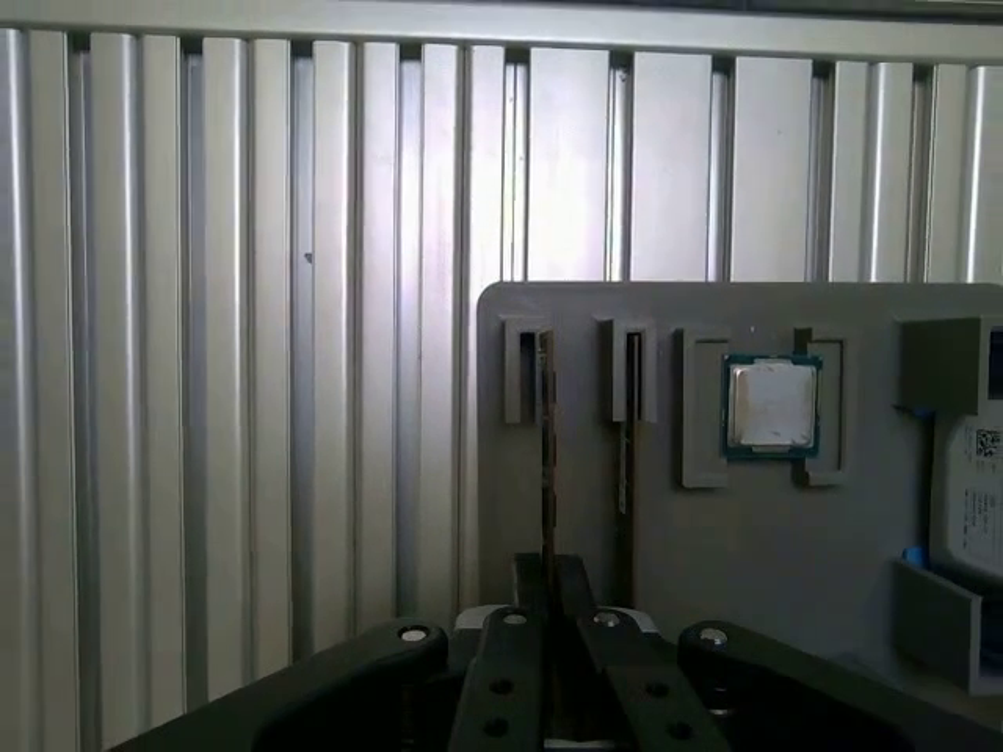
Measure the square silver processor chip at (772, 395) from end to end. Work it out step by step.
True size: about 3.3 cm
Endpoints: (771, 451), (773, 359)
Size in pixels = sqrt((773 - 771)^2 + (451 - 359)^2) = 92 px
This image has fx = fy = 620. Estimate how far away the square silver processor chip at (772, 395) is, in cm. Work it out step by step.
Depth = focal length * true size / size in pixels = 620 * 3.3 / 92 = 22.2 cm
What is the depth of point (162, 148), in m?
0.224
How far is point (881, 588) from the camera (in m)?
0.236
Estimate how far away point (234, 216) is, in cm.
22.6
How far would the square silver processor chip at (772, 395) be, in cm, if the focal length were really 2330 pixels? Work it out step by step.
Depth = focal length * true size / size in pixels = 2330 * 3.3 / 92 = 83.6 cm
